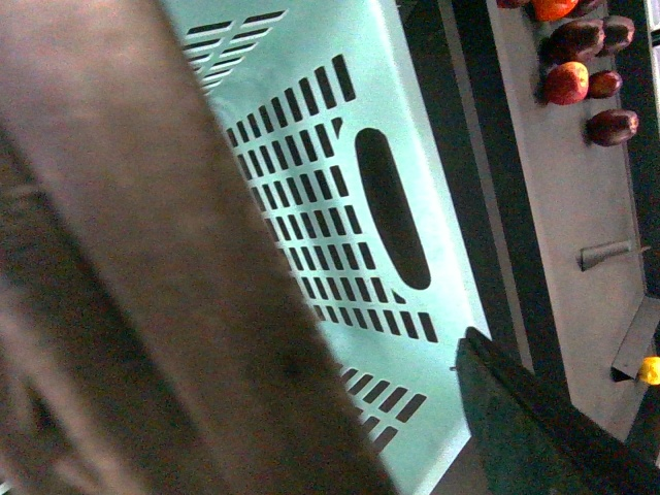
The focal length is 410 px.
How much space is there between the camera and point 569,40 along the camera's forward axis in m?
0.735

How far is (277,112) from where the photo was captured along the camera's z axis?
0.277 m

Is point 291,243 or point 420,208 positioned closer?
point 420,208

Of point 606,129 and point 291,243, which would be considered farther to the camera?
point 606,129

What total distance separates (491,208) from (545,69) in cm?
44.3

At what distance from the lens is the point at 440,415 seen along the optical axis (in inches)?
10.29

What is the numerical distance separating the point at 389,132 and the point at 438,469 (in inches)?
7.72

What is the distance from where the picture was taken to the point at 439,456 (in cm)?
24.1

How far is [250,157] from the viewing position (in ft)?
1.043

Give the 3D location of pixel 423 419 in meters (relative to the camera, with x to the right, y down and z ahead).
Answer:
(0.060, 0.107, 0.264)

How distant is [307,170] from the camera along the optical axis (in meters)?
0.287

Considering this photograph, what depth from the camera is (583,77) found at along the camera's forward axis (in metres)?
0.722

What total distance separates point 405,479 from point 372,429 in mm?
40

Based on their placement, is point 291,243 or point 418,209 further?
point 291,243

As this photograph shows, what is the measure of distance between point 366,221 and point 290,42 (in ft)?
0.382

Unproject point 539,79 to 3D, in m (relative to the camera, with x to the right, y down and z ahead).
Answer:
(0.392, -0.321, 0.760)

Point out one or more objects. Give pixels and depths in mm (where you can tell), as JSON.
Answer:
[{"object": "basket wall", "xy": [340, 186], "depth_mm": 274}, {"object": "brown handle", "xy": [135, 268]}]

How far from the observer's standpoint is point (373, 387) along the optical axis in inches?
11.84
